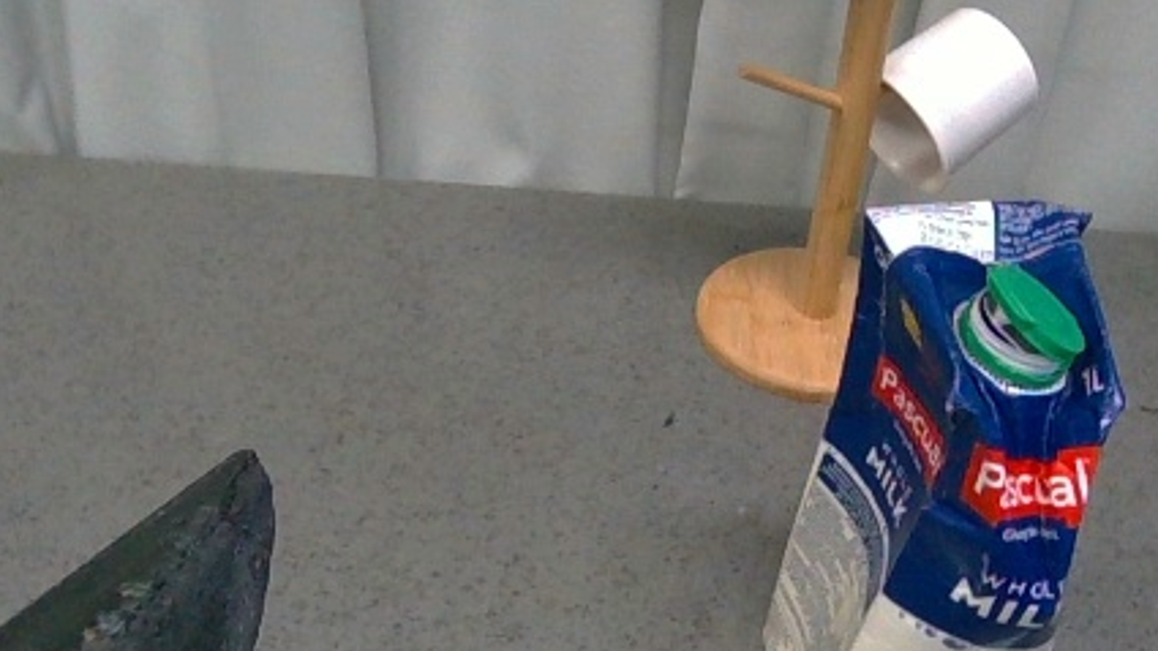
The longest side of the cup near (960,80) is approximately 86mm.
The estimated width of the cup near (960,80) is 61mm.
